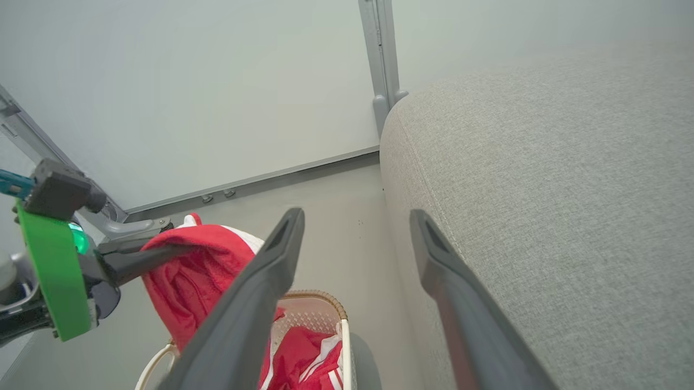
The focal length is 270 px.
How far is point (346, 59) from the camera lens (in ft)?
2.306

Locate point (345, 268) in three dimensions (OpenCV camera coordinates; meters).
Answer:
(-0.003, 0.177, 0.626)

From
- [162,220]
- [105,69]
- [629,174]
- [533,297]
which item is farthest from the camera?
[162,220]

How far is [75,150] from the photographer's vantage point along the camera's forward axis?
0.773 metres

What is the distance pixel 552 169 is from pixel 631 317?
4.94 inches

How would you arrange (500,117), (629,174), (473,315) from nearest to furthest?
(473,315) < (629,174) < (500,117)

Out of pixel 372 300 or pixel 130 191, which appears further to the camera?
pixel 130 191

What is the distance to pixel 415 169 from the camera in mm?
324

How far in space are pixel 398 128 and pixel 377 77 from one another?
0.390 m

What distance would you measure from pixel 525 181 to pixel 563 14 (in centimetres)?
76.2

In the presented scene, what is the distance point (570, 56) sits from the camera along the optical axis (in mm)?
371

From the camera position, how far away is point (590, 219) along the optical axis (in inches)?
7.23

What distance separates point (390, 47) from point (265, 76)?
0.340 meters

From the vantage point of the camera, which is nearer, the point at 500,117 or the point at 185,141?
the point at 500,117

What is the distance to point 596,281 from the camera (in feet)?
0.518

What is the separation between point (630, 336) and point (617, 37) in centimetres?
98.5

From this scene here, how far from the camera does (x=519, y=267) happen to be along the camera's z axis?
185 mm

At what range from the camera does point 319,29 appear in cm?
65.5

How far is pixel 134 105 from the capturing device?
0.717 meters

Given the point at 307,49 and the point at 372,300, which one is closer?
the point at 372,300

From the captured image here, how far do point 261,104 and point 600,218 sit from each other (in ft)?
2.502

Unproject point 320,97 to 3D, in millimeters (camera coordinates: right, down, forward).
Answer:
(-74, -277, 757)

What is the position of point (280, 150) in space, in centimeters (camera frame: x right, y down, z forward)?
(-21.2, -14.0, 84.7)
